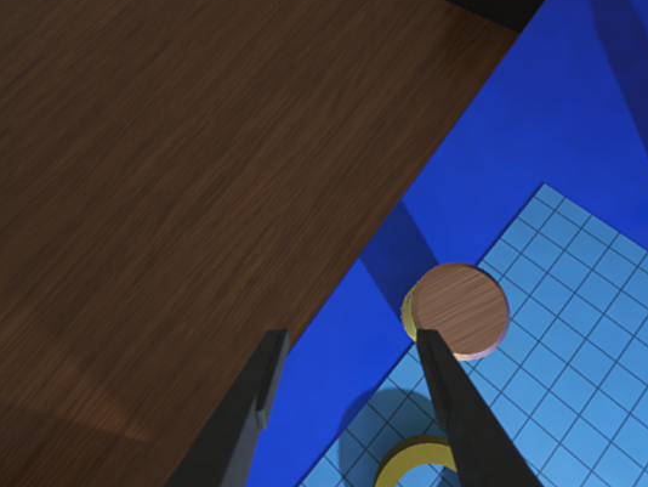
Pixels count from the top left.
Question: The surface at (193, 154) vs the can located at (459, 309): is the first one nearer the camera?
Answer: No.

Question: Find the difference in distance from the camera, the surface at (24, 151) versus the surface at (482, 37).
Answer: Roughly 0.23 metres.

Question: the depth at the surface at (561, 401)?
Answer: Roughly 0.29 metres.

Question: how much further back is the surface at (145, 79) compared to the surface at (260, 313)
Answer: Roughly 0.35 metres.

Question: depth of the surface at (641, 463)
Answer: Roughly 0.27 metres.

